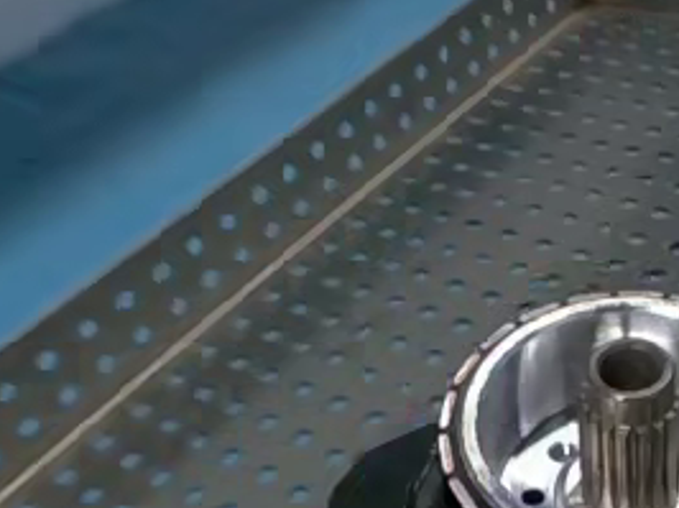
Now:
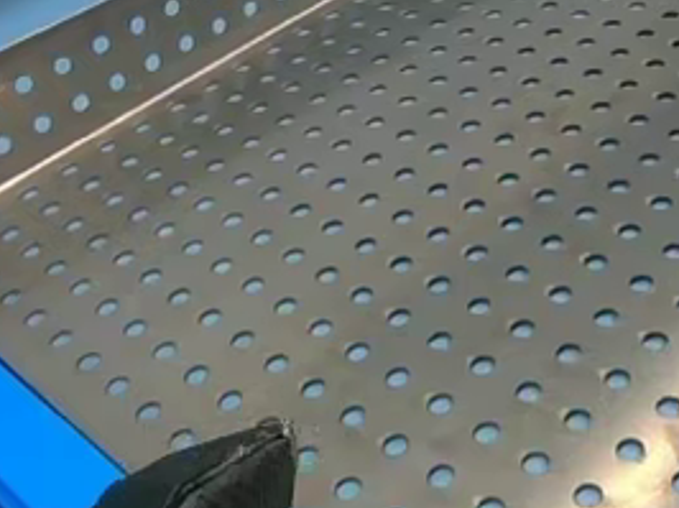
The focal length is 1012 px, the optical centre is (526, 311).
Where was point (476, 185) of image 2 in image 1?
hidden
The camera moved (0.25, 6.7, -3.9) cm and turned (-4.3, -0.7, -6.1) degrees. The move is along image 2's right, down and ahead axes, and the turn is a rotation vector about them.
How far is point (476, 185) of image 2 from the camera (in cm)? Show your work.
Same point in image 1: hidden, so can't triangulate
Estimated depth ≈ 31.3 cm
